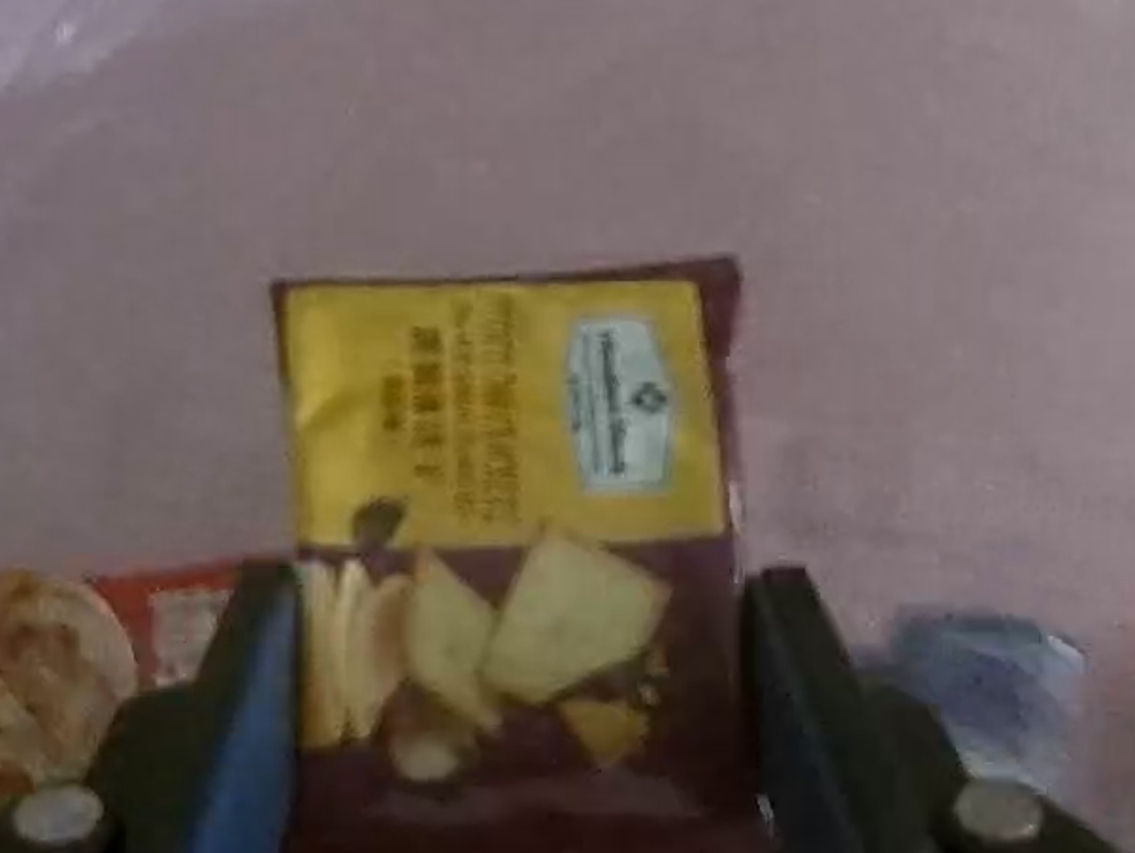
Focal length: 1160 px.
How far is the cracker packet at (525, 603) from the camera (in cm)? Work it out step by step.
Real size ~ 4.1 cm
Opposite edges: (303, 615), (734, 593)
Size in pixels = sqrt((734 - 303)**2 + (615 - 593)**2) = 432 px
Depth = focal length * real size / size in pixels = 1160 * 4.1 / 432 = 11.0 cm
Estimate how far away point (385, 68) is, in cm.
24.6
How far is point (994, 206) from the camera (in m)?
0.207
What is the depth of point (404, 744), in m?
0.100
